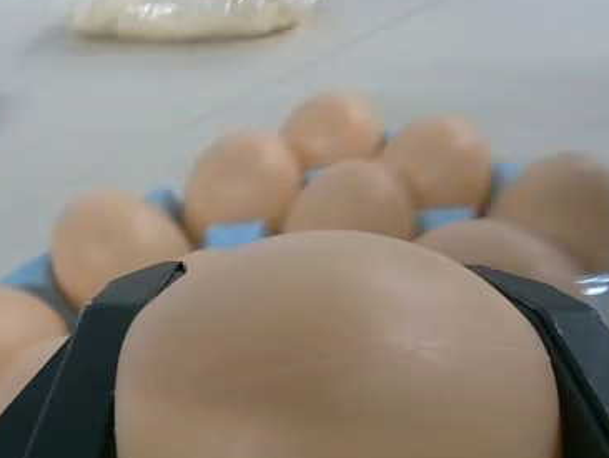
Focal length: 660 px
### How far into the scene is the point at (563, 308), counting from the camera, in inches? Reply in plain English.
Maybe 3.1 inches.

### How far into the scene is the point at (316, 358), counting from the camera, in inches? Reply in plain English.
Maybe 2.4 inches.

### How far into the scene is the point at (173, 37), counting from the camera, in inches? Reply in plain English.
Maybe 18.6 inches.

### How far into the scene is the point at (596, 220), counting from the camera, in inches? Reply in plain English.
Maybe 8.1 inches.

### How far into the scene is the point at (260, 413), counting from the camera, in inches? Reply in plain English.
Maybe 2.4 inches.

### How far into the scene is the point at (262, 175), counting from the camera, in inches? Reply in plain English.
Maybe 9.1 inches.

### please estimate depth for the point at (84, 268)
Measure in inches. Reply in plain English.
Roughly 7.7 inches from the viewpoint.

